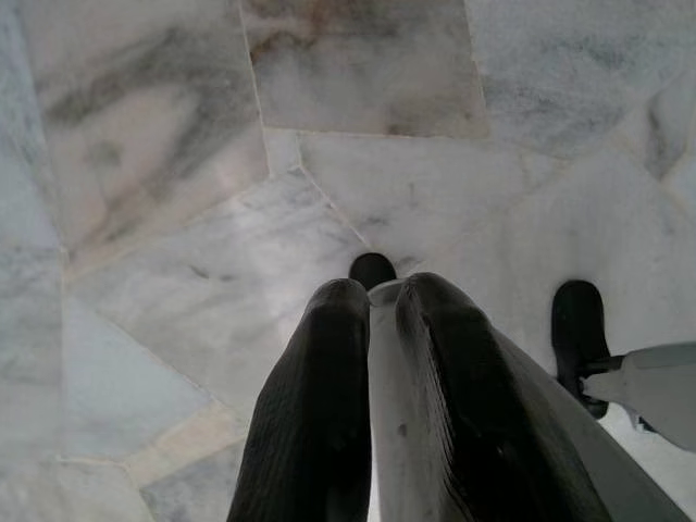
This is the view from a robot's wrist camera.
From the camera, how far is the spot at (195,21)? (in millimeters) Digits only.
638
If I'm looking through this camera, how far away is the spot at (168,221)? (in millimeters) Digits only.
657
Would the spot at (568,318) be more than 300 mm from the camera in this shot? True or false?
True
I need to know if the spot at (290,238) is closer than 1000 mm to the camera. True or false?
True
How much distance separates the camera from the spot at (53,336)? (in millimeters) Digits only.
677
How far away from the viewer does the spot at (101,496) sit? (in millimeters) Digits only.
696
How far is the spot at (53,336) to the spot at (568,318)? (in millimeters) Digits only.
767
